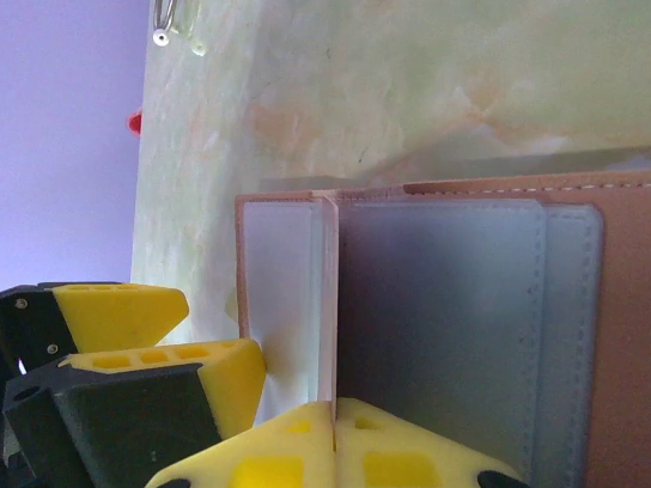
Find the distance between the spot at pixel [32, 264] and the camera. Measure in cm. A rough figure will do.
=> 56 centimeters
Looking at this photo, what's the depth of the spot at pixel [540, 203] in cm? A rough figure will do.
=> 7 centimeters
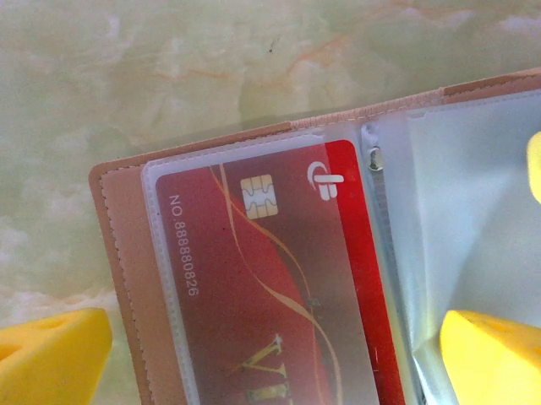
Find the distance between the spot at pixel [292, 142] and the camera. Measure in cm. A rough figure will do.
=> 9 centimeters
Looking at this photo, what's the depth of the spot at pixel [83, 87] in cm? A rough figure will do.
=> 10 centimeters
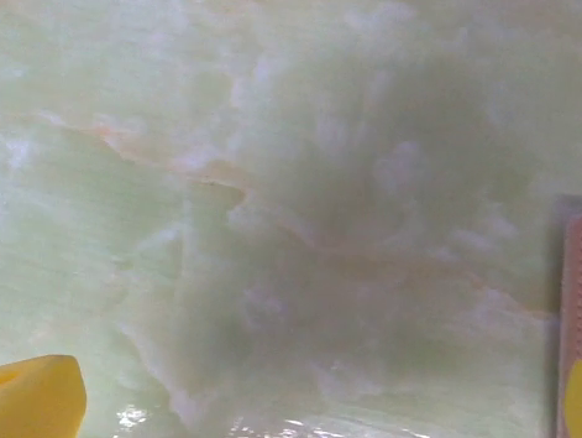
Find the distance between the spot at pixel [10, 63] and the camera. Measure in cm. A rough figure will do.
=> 13 centimeters
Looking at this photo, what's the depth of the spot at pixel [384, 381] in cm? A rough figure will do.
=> 13 centimeters
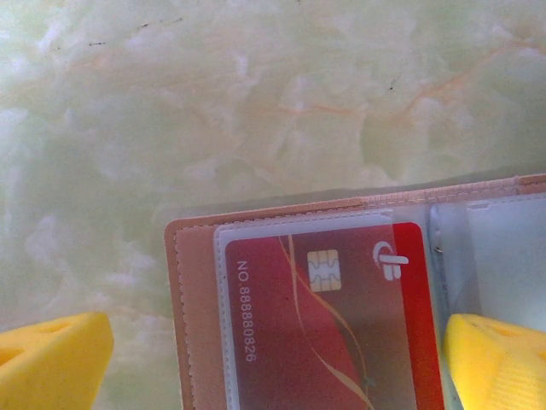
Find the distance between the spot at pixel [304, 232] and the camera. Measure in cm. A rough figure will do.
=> 9 centimeters
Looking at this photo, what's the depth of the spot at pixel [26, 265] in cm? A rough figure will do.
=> 11 centimeters
